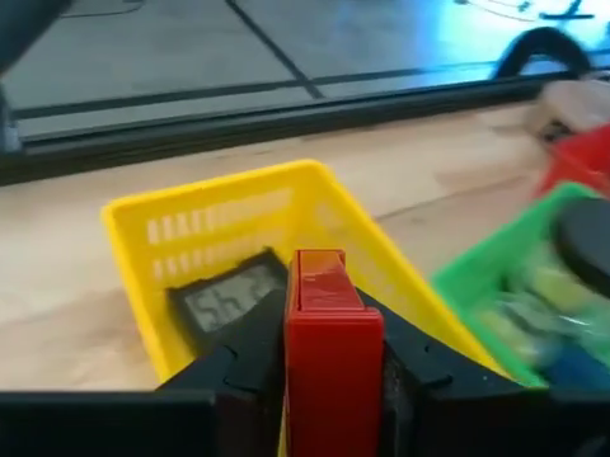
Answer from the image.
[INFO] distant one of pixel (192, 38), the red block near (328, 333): pixel (192, 38)
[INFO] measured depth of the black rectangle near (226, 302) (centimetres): 20.2
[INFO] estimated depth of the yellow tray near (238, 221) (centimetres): 21.4
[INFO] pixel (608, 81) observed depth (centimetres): 44.8
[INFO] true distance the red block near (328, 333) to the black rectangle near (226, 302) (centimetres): 13.9
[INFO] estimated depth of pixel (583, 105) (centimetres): 41.3
